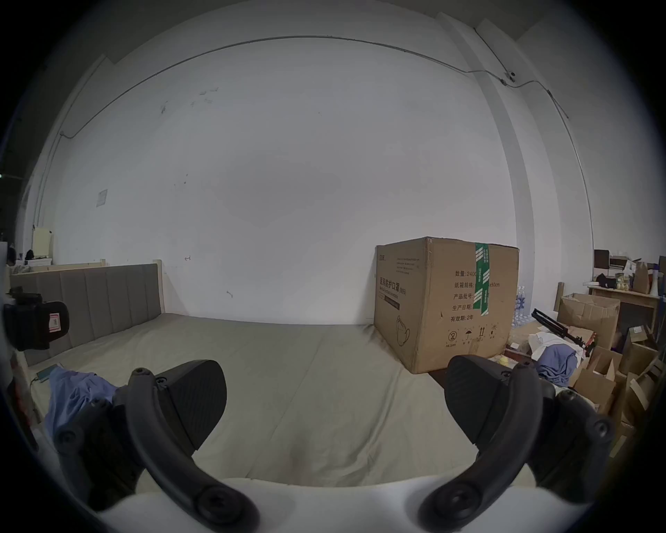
### Looking at this photo, would you say point 238,379 is nearer to the camera than point 481,180? (Y/N)
Y.

### Looking at this photo, would you say point 381,375 is nearer to the camera than point 207,229? (Y/N)
Y.

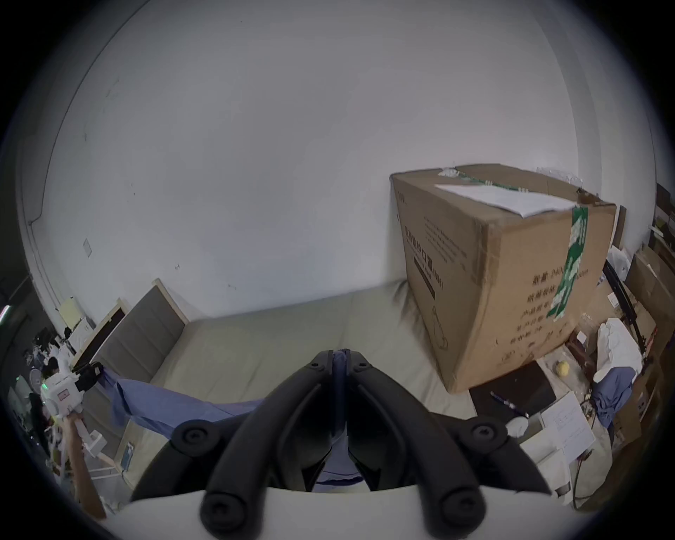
### Looking at this photo, would you say point 353,372 is nearer to the camera than point 226,186? (Y/N)
Y.

### Looking at this photo, would you say point 429,200 is nearer to the camera than point 370,370? (Y/N)
N.

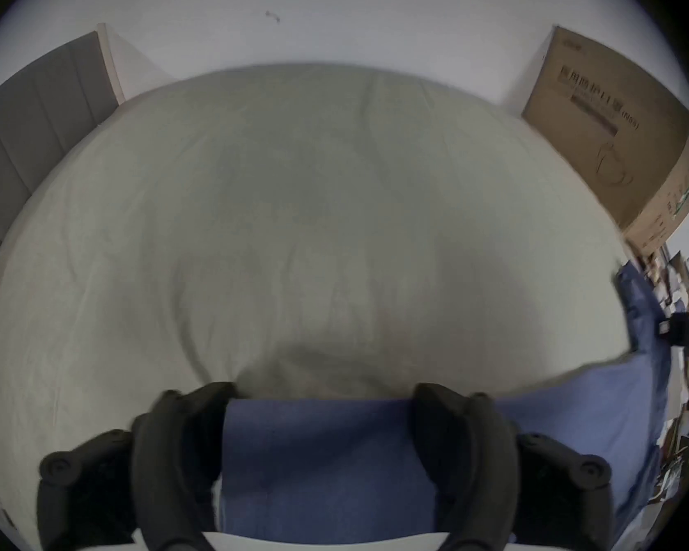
### Looking at this photo, would you say point 300,211 is nearer to the camera than point 156,313? (Y/N)
N.

### Looking at this photo, would you say point 146,377 is nearer to the camera than point 508,367? (Y/N)
Y.

